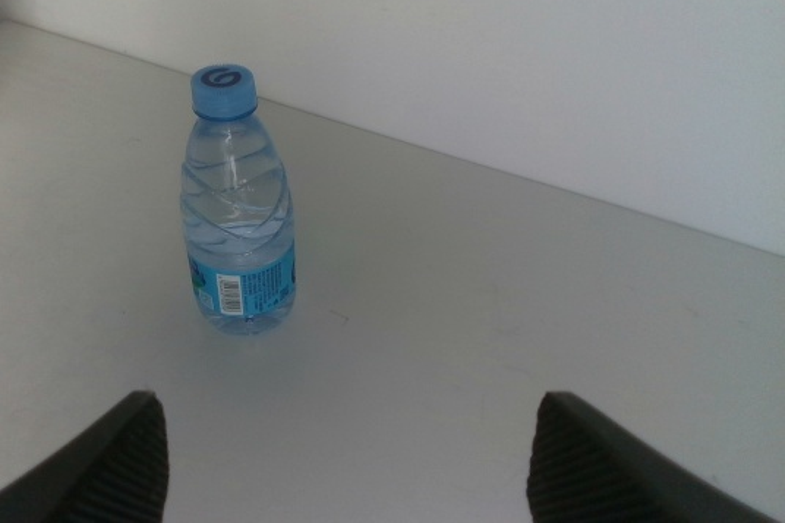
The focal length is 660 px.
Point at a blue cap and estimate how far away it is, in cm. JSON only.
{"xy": [223, 82], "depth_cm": 32.4}
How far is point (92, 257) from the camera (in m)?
0.48
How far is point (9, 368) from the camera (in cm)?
40.6
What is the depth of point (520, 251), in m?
0.50
